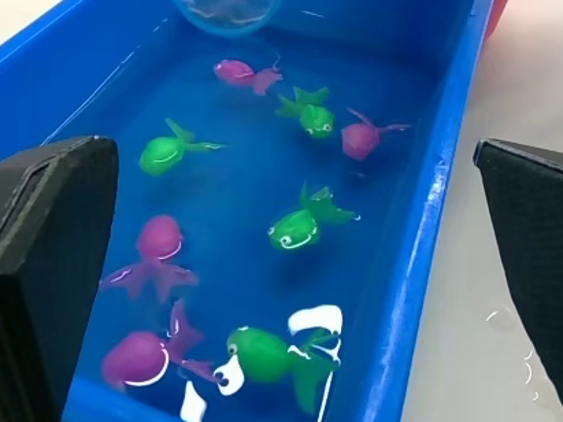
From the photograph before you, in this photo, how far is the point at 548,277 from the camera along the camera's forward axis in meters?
0.079

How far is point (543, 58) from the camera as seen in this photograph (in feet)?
1.188

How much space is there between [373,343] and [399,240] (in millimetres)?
36

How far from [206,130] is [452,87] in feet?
0.407

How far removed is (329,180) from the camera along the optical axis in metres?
0.253

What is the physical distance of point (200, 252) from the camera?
22.0 centimetres

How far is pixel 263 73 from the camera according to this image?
1.002ft

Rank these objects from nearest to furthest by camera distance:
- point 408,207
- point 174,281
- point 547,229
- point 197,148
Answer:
point 547,229
point 408,207
point 174,281
point 197,148

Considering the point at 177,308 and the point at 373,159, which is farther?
the point at 373,159

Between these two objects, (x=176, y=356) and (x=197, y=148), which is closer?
(x=176, y=356)

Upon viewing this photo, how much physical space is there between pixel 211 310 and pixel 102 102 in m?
0.134

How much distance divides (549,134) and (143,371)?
25.7 centimetres

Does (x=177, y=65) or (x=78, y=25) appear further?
(x=177, y=65)

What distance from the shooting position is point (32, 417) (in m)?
0.068

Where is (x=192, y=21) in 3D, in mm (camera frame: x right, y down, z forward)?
(-51, -109, 302)

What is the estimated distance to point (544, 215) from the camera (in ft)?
0.260

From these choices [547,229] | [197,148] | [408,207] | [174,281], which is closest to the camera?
[547,229]

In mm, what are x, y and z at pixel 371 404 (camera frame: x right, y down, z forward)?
(20, 44, 124)

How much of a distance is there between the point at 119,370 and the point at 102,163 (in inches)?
4.64

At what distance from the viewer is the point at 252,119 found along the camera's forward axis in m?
0.280

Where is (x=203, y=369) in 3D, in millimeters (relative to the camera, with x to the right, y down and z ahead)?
(-27, 54, 188)

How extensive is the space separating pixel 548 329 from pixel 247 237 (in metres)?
0.157

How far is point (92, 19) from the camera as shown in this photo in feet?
0.812
